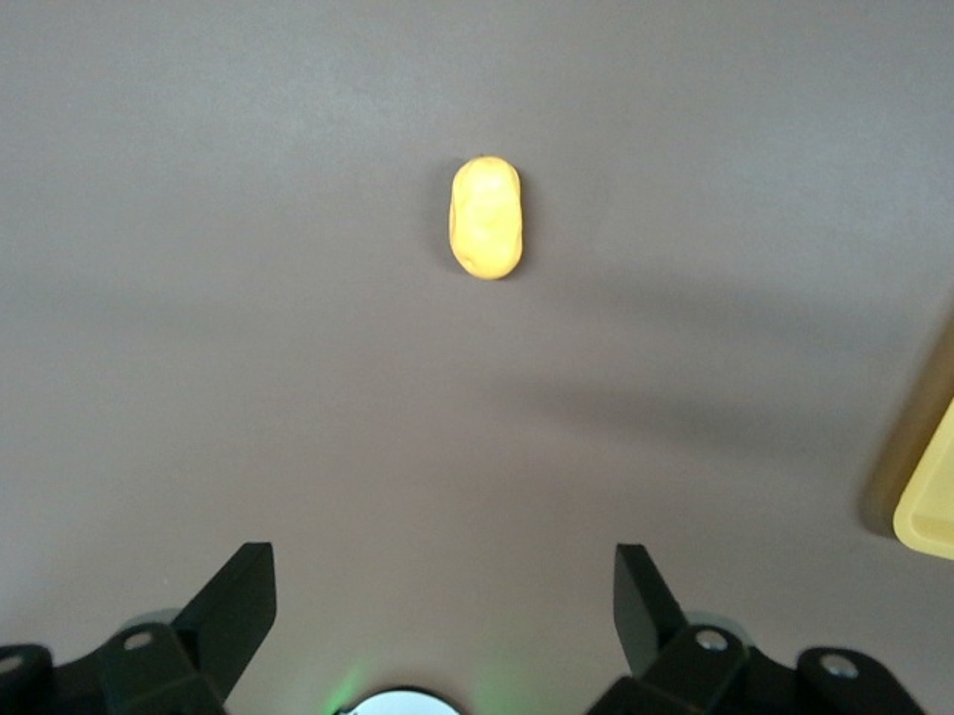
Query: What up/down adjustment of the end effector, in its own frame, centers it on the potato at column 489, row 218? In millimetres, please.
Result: 144 millimetres up
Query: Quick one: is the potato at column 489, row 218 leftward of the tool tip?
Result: No
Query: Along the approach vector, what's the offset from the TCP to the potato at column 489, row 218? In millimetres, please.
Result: 261 millimetres
